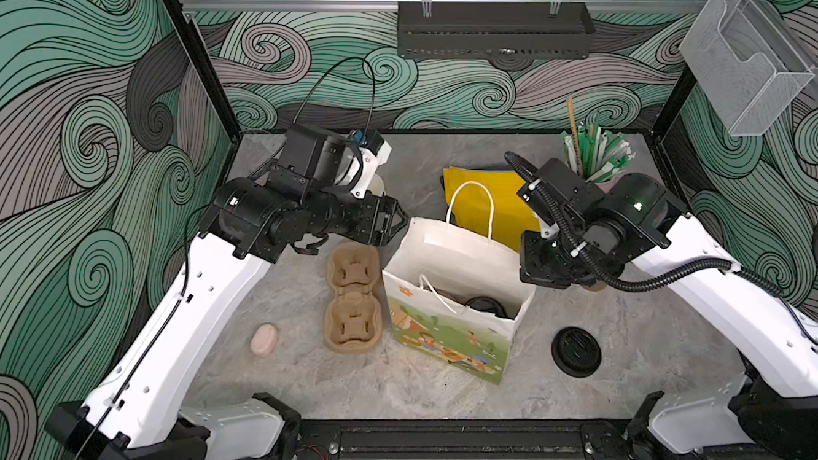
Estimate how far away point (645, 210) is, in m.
0.44
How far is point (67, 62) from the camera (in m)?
0.70
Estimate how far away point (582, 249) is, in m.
0.47
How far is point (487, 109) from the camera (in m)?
1.24
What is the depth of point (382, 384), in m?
0.82
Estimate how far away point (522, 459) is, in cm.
74.4
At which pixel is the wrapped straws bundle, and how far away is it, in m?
(583, 143), 0.954 m
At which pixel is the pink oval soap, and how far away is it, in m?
(264, 338), 0.840 m
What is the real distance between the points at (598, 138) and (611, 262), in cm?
26.0
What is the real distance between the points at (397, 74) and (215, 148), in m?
0.52
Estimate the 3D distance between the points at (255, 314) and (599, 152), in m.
0.79
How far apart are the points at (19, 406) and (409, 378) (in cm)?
57.4
